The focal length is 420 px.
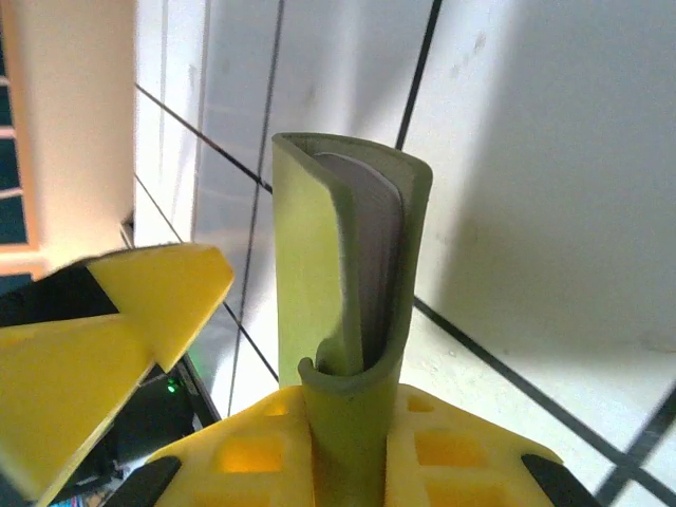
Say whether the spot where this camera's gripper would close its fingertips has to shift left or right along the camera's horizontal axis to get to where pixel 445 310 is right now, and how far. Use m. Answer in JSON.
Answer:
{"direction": "right", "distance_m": 0.033}

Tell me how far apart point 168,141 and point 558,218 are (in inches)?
13.56

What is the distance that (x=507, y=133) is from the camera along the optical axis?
11.2cm

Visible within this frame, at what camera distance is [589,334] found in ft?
0.33

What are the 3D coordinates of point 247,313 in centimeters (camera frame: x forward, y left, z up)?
(26.4, 5.7, -3.5)

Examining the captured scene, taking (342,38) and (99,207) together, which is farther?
(99,207)

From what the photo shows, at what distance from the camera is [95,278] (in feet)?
0.57

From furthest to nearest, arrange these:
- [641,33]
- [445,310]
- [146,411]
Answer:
[146,411]
[445,310]
[641,33]

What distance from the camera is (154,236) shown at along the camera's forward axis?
43.8 centimetres

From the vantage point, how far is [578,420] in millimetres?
105

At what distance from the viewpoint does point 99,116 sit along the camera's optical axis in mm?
497

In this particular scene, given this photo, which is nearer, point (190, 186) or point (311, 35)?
point (311, 35)

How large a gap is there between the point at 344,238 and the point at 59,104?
54.8 centimetres

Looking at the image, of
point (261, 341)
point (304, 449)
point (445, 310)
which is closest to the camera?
point (304, 449)

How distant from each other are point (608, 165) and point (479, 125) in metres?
0.04

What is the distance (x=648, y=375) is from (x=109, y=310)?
0.616 ft

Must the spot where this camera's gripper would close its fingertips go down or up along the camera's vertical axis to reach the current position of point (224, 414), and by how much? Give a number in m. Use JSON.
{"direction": "down", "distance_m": 0.086}

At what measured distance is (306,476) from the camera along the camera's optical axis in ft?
0.20

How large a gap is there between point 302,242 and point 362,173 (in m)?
0.02

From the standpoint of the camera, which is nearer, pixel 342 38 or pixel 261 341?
pixel 342 38

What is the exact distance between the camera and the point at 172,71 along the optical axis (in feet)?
1.11

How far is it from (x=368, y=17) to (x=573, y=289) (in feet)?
0.38

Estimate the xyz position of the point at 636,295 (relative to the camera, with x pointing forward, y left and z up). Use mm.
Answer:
(92, -66, -8)

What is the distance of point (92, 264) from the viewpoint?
0.17 m

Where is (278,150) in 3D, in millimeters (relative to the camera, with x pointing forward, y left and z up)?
(105, 15, 27)

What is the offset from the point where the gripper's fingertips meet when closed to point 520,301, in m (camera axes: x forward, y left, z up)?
(0.021, -0.048, 0.022)

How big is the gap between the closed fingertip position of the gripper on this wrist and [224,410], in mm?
255
